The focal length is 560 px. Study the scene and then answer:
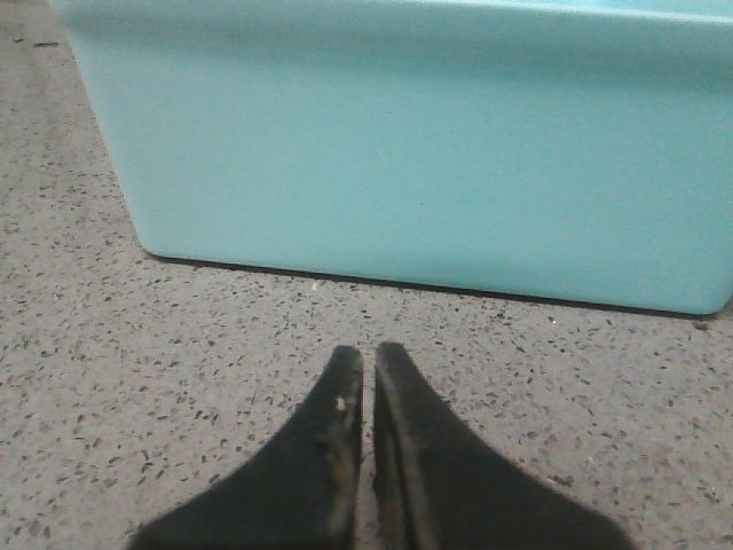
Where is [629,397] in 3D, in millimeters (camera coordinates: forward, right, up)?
(181, 83, -46)

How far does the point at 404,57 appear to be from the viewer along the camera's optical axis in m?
0.161

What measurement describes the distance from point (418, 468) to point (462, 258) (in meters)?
0.142

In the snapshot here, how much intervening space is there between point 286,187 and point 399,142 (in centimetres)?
4.3

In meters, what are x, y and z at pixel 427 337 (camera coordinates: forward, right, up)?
(0.199, 0.021, -0.030)

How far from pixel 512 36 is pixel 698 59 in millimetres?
49

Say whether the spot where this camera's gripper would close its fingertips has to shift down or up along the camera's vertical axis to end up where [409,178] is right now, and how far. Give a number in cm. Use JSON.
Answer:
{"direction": "up", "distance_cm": 5.7}

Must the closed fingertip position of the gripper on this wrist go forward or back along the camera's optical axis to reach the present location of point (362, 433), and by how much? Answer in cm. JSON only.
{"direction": "back", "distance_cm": 2.3}

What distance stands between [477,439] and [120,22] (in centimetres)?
15.4

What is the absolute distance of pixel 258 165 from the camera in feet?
0.623

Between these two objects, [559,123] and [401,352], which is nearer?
[401,352]

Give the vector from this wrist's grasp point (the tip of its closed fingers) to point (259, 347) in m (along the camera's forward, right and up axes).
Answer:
(0.075, -0.036, 0.001)

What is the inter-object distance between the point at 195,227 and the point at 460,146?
0.103 metres

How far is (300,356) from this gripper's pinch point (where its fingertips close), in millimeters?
76

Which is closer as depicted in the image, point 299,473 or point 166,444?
point 299,473

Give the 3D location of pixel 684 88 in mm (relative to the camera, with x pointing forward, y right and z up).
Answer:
(157, 87, 45)

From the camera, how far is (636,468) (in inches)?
6.33

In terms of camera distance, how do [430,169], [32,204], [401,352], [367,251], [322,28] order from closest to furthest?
1. [401,352]
2. [322,28]
3. [430,169]
4. [367,251]
5. [32,204]

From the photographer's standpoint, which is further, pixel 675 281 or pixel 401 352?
pixel 675 281

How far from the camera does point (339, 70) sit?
16.6 cm

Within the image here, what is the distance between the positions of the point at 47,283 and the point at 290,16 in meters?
0.138

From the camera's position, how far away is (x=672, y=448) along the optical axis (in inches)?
6.55

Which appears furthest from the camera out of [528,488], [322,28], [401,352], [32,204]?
[32,204]

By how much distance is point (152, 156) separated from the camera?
0.632 ft

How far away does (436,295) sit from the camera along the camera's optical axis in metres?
0.217

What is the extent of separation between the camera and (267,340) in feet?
0.637

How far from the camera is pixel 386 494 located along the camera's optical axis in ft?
0.318
